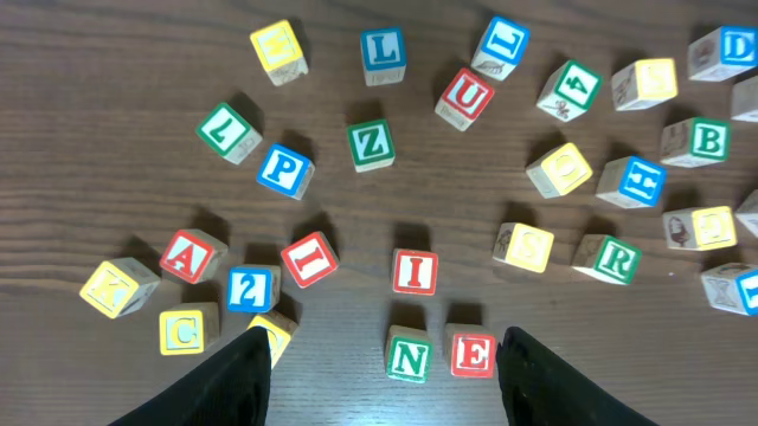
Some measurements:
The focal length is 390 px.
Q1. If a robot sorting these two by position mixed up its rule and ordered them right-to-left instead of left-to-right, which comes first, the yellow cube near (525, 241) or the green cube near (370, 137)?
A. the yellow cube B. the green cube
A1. A

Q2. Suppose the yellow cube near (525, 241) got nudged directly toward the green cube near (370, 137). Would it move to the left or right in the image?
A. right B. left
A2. B

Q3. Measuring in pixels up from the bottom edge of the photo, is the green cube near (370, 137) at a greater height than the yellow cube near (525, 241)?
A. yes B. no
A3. A

